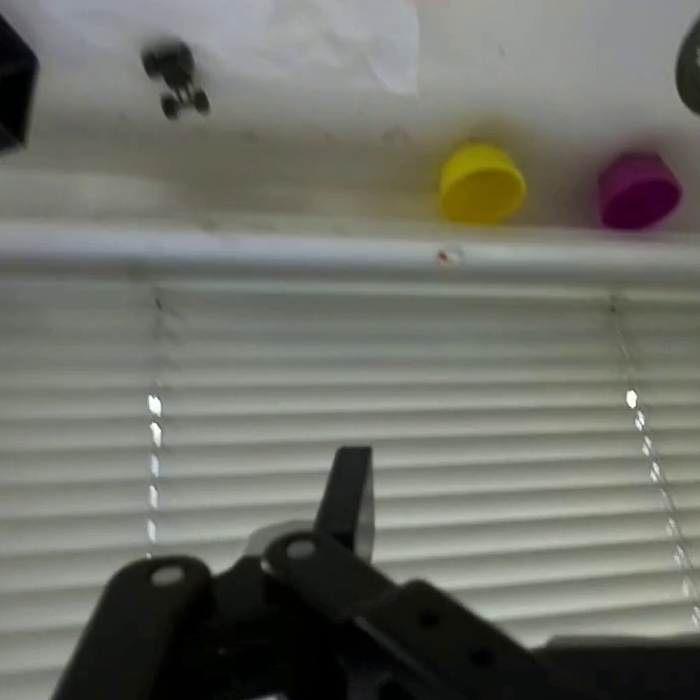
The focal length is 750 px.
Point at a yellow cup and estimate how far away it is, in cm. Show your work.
Pixel: (482, 184)
Opposite edges: (438, 182), (525, 182)
Span in pixels = 525 - 438 = 87 px
Actual span ≈ 6.0 cm
Depth = focal length * actual span / span in pixels = 750 * 6.0 / 87 = 51.7 cm
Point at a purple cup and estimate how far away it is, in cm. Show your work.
Pixel: (640, 191)
Opposite edges: (596, 191), (683, 191)
Span in pixels = 683 - 596 = 87 px
Actual span ≈ 6.2 cm
Depth = focal length * actual span / span in pixels = 750 * 6.2 / 87 = 53.4 cm
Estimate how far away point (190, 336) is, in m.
0.52
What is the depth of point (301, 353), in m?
0.53
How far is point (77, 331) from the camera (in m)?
0.50
